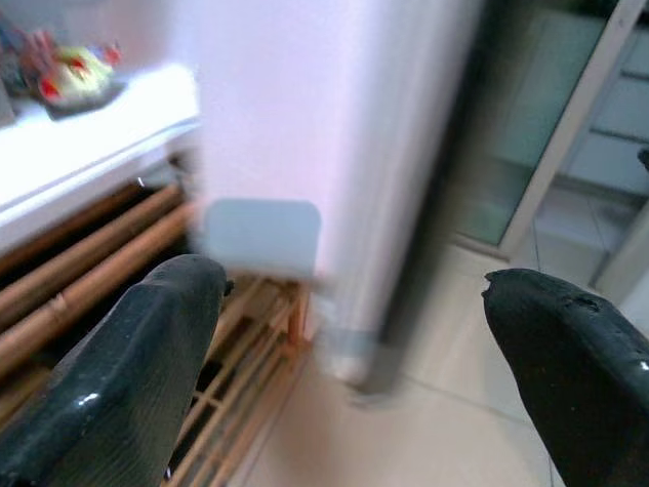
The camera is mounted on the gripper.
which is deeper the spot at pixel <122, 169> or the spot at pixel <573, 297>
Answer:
spot at pixel <122, 169>
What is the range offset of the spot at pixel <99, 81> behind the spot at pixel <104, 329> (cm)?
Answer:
32.4
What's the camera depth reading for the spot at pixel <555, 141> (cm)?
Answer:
106.1
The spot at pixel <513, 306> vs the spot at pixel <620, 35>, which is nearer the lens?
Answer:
spot at pixel <513, 306>
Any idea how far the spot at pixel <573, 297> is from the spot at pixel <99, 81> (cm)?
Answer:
43.6
